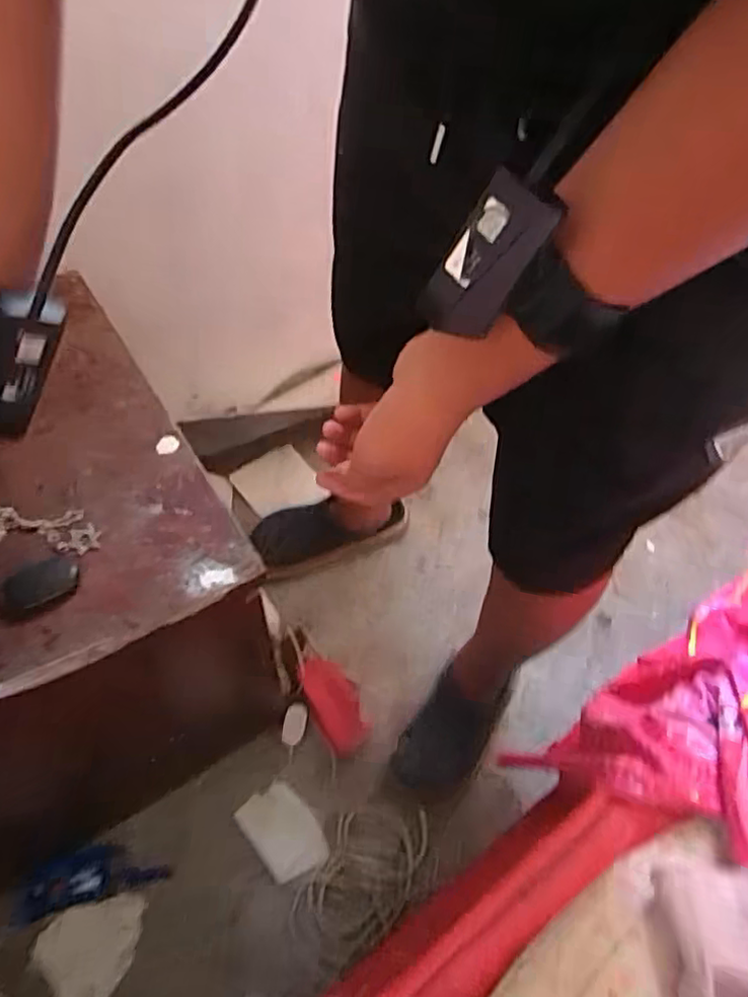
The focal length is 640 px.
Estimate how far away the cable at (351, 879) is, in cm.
78.7
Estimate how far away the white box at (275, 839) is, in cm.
82.1
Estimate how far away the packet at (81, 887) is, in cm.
76.3
